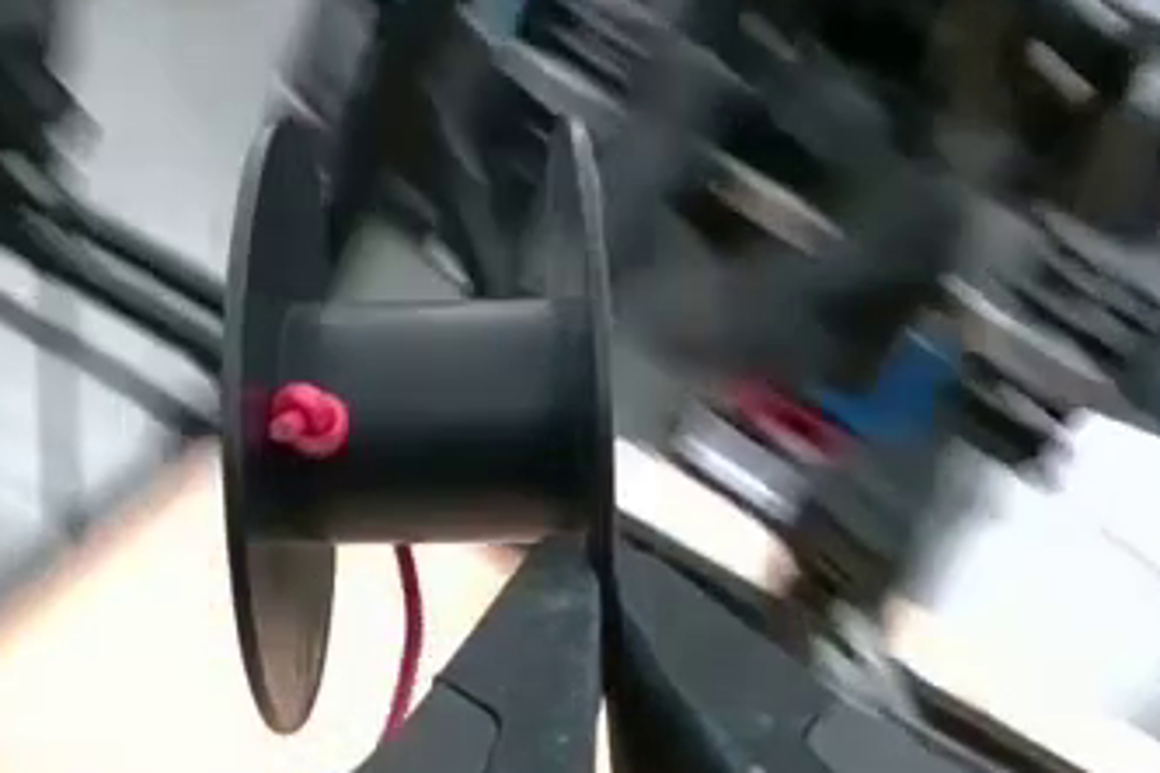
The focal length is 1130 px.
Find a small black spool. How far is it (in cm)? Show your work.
Pixel: (468, 377)
Edge pixels: (224, 423), (611, 423)
Span in pixels = 611 − 224 = 387 px
Physical span ≈ 3.8 cm
Distance from the camera = focal length × physical span ÷ span in pixels = 1130 × 3.8 ÷ 387 = 11.1 cm
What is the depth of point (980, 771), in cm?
69.6
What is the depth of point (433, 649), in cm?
61.9
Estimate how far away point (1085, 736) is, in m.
0.80
